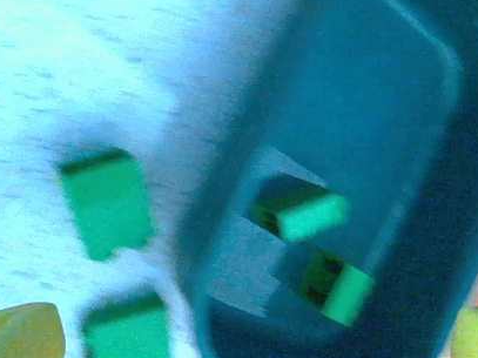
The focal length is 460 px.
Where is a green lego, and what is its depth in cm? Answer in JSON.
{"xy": [337, 286], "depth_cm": 26.2}
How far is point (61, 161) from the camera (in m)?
0.21
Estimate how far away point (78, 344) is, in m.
0.23
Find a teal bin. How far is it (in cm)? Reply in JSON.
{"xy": [399, 96], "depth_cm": 29.4}
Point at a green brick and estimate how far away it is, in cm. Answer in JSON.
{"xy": [105, 189], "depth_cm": 19.4}
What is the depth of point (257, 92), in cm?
23.6
